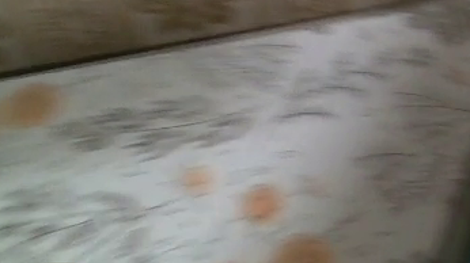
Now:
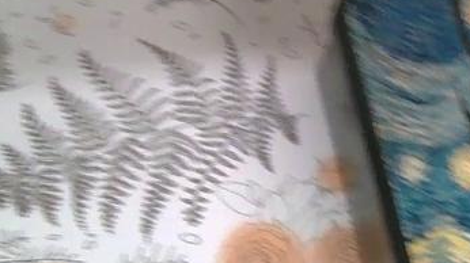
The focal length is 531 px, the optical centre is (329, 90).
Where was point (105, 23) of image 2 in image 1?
out of view
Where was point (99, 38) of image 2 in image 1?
out of view
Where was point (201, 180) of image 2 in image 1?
out of view
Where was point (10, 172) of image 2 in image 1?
out of view
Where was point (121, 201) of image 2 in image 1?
out of view
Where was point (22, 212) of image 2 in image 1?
out of view
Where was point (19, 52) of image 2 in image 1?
out of view
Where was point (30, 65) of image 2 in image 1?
out of view
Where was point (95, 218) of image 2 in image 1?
out of view
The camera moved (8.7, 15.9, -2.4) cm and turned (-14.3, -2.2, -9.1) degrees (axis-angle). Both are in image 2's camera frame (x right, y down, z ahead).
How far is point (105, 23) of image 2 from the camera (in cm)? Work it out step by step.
Same point in image 1: out of view, so can't triangulate
Estimated depth ≈ 27.7 cm
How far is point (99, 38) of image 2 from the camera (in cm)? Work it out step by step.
Same point in image 1: out of view, so can't triangulate
Estimated depth ≈ 27.4 cm
